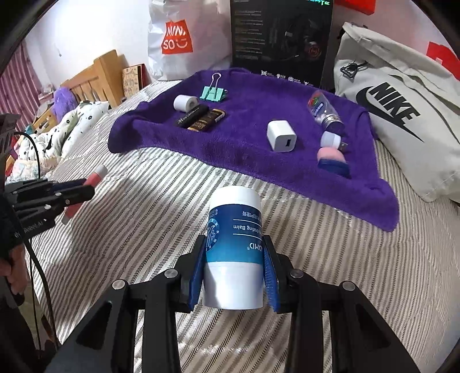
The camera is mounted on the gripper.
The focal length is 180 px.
(1) Does the blue-and-white balm bottle at pixel <233, 267> measure less than 0.06 m from side to side?
A) No
B) Yes
Solution: B
(2) Guess how far the purple towel at pixel <237, 144> is from the lens.
A) 0.161 m
B) 0.100 m
C) 0.259 m
Solution: A
(3) Of the blue-and-white balm bottle at pixel <233, 267> and the teal binder clip at pixel <211, 93>, which sits deeper in the scene?
A) the blue-and-white balm bottle
B) the teal binder clip
Solution: B
(4) Please estimate how far the purple towel at pixel <237, 144> lies from the teal binder clip at pixel <211, 93>.
A) 0.173 m
B) 0.255 m
Solution: A
